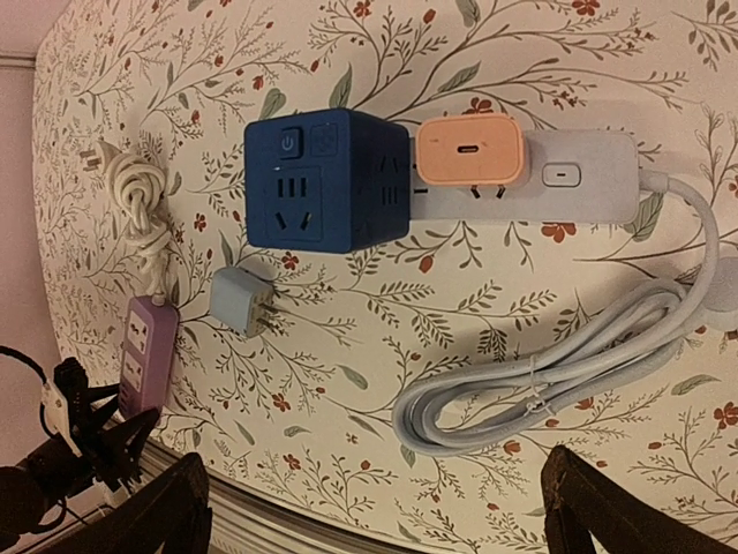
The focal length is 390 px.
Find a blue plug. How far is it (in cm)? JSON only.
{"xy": [329, 170], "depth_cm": 15.1}
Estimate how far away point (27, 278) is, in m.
0.577
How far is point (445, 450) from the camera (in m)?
0.198
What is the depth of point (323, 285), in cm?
27.0
